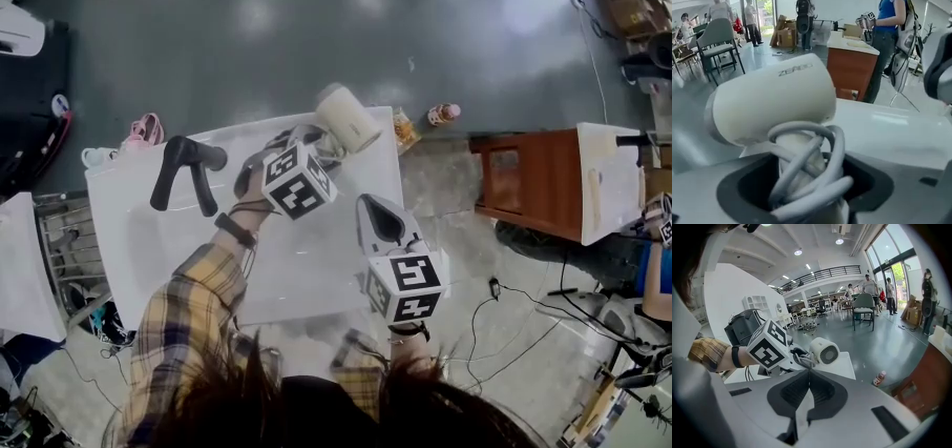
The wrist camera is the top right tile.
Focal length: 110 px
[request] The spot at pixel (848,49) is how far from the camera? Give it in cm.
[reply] 66.3 cm.
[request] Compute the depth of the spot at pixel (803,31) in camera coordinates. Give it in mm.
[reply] 1964 mm.
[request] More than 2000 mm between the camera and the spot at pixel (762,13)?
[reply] Yes.
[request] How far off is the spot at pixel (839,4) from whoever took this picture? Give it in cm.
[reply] 198.6 cm.
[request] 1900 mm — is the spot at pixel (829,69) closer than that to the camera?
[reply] Yes.
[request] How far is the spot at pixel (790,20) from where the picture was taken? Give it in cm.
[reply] 229.6 cm.
